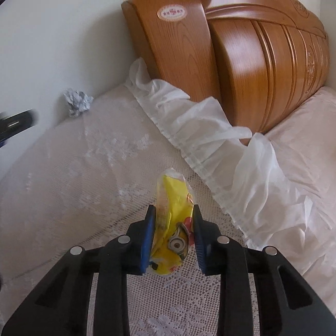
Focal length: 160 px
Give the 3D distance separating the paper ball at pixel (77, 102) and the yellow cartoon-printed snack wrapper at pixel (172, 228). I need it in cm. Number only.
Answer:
30.6
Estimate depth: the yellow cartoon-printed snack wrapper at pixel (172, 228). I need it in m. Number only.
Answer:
0.098
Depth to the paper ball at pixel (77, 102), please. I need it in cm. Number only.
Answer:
26.7
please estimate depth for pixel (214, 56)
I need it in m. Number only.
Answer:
0.265
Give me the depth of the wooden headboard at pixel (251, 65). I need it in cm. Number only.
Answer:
28.2
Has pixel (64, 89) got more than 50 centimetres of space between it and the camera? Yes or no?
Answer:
No
